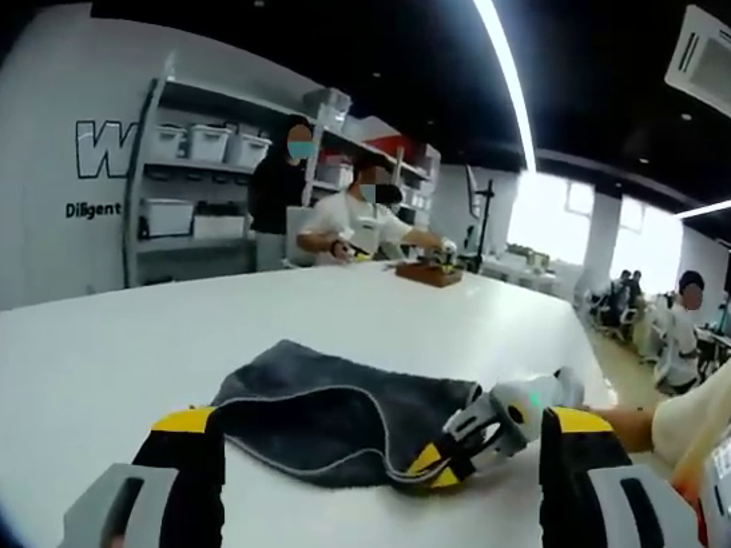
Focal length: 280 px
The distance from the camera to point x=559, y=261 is 4.69 m.
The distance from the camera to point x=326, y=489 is 0.23 m.
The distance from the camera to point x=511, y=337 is 0.75 m.
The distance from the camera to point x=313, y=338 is 0.58 m.
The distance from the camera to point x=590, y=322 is 3.93 m.
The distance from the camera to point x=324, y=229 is 1.51 m.
